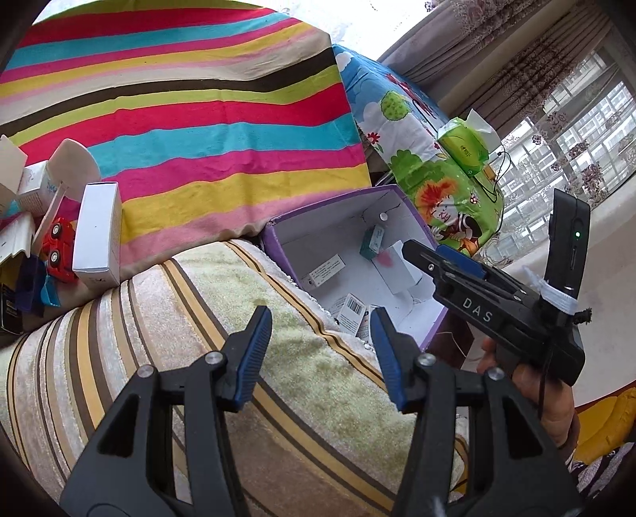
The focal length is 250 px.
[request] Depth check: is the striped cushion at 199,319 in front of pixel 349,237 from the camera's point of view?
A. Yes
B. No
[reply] A. Yes
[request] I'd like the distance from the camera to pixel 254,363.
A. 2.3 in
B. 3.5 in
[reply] B. 3.5 in
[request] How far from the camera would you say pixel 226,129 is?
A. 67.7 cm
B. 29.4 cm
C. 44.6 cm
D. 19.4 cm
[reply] B. 29.4 cm
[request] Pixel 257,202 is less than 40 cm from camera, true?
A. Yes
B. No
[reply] A. Yes
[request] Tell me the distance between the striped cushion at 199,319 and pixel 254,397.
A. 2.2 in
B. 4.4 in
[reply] A. 2.2 in
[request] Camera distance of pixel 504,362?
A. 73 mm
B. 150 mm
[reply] B. 150 mm
